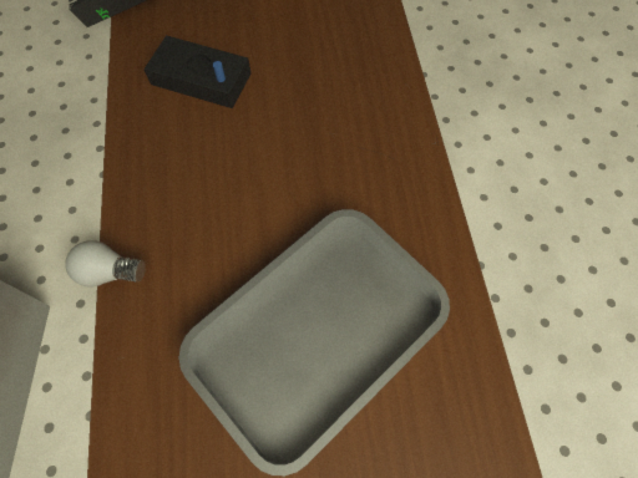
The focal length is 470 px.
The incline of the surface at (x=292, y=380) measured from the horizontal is 0°.
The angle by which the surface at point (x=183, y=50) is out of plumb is 90°.
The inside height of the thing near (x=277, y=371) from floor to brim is 2 cm.
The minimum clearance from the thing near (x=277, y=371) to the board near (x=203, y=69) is 12 cm.
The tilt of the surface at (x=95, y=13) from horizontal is 90°.
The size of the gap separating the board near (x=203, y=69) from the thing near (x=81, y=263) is 13 cm.
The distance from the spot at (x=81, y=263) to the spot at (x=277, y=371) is 13 cm.
